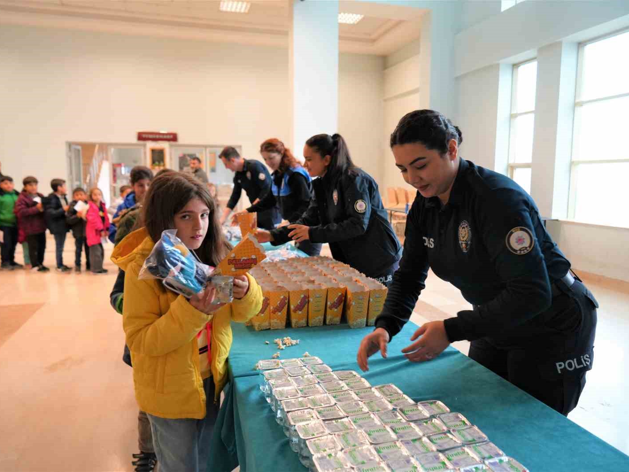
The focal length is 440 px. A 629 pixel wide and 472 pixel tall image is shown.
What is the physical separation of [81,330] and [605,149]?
699 centimetres

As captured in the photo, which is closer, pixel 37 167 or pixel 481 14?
pixel 481 14

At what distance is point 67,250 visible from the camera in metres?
8.55

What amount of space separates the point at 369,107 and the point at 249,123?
3.53 metres

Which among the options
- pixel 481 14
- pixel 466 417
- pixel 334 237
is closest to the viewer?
pixel 466 417

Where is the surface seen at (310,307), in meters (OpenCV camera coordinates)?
(-0.02, 0.29, 1.78)

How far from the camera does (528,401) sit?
1.16m

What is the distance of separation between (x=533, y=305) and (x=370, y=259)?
1.44 meters

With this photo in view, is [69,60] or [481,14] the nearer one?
[481,14]

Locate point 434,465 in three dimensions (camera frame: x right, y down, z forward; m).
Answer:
(0.23, 0.45, 0.86)

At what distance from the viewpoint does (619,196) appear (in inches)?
241

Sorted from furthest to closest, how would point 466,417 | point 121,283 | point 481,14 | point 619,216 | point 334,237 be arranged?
point 481,14
point 619,216
point 334,237
point 121,283
point 466,417

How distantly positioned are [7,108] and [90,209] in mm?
5713

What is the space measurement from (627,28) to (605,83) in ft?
2.35

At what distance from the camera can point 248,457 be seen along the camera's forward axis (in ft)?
3.44

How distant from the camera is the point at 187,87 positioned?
35.4 feet

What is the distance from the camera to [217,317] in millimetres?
1356

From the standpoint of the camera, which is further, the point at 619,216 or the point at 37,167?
the point at 37,167

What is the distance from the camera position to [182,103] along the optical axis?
1082cm

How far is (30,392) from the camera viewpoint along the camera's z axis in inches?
112

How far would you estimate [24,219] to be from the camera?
643 cm

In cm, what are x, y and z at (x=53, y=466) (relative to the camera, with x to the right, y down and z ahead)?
(-125, 110, 211)

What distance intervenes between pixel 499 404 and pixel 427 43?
8.54m
